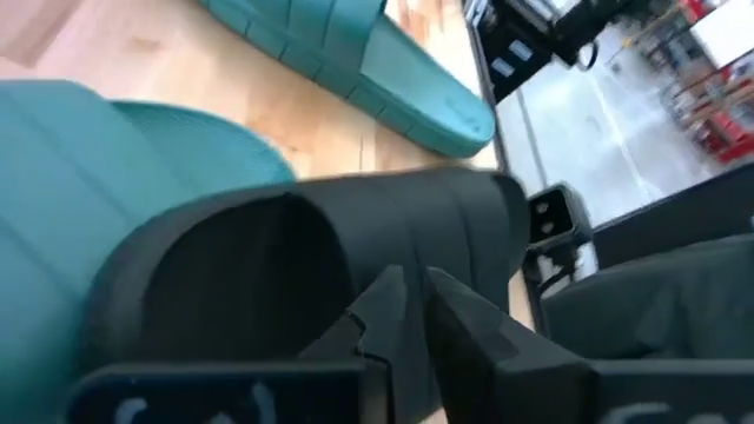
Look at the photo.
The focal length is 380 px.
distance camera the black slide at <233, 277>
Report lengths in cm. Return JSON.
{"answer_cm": 11.1}
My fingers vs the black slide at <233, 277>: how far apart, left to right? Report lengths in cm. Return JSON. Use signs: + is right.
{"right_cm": -5.3}
